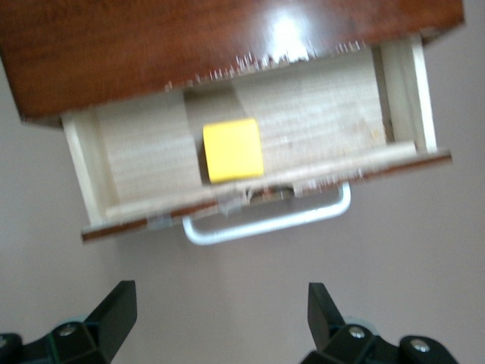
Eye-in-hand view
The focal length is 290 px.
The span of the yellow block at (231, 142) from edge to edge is 2.0 inches.
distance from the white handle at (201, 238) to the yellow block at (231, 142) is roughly 4.0 inches
